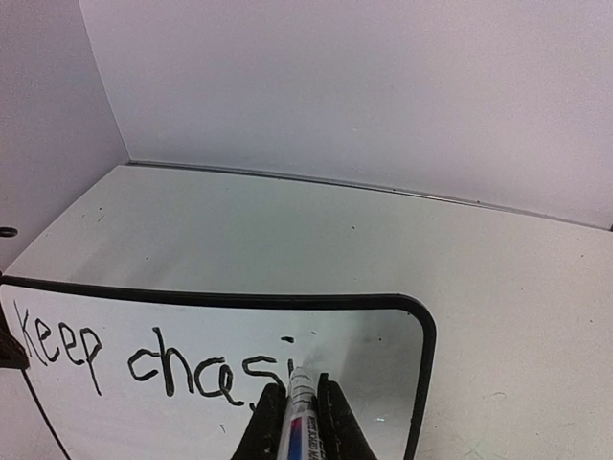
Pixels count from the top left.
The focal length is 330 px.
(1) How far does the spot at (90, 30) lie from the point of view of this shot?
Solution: 57.9 cm
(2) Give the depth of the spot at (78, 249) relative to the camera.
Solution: 52.4 cm
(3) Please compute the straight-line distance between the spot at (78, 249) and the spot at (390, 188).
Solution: 59.4 cm
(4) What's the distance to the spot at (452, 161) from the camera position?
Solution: 50.0 cm
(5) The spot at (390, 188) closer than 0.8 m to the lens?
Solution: Yep
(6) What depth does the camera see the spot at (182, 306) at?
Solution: 15.0 cm
